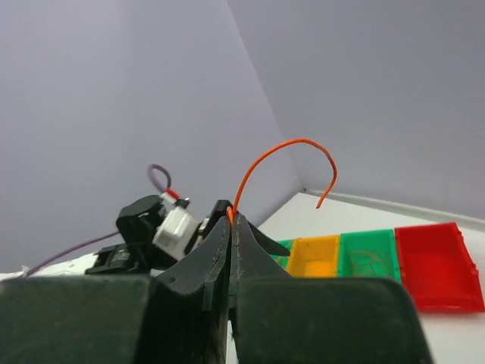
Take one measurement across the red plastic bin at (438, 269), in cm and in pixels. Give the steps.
Real size ≈ 17.9 cm
Edge pixels: (432, 225), (446, 312)
Apparent size = sqrt((446 - 432)^2 + (312 - 225)^2) = 88 px
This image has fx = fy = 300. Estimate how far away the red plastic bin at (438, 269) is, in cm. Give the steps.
Depth = focal length * real size / apparent size = 300 * 17.9 / 88 = 61.0 cm
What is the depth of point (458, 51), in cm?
54.9
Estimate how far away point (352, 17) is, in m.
0.655
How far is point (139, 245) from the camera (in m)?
0.437
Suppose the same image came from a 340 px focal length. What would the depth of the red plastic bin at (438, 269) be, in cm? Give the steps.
Depth = focal length * real size / apparent size = 340 * 17.9 / 88 = 69.2 cm
